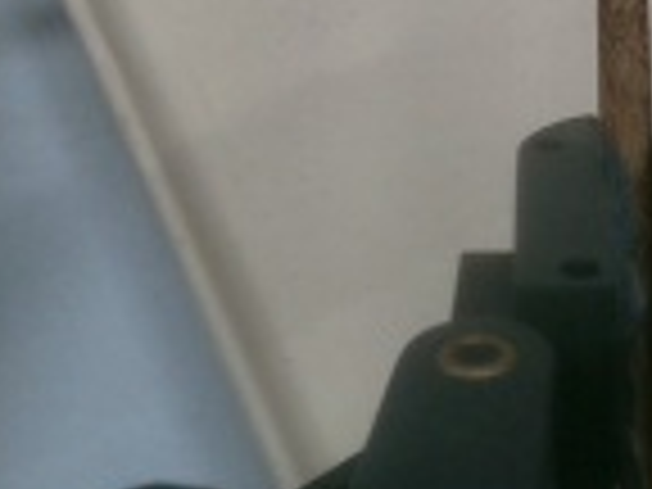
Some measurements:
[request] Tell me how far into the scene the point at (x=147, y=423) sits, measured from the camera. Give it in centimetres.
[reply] Its depth is about 14.5 cm.
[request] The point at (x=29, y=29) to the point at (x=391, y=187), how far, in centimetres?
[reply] Somewhere around 6.1 cm.
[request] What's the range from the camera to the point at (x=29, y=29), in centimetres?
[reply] Roughly 16.2 cm from the viewpoint.
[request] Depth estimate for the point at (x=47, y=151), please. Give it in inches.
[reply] About 6.2 in.
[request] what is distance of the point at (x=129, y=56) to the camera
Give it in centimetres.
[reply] It's 15.9 cm away.
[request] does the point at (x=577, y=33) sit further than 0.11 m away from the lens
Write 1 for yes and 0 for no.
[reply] 1
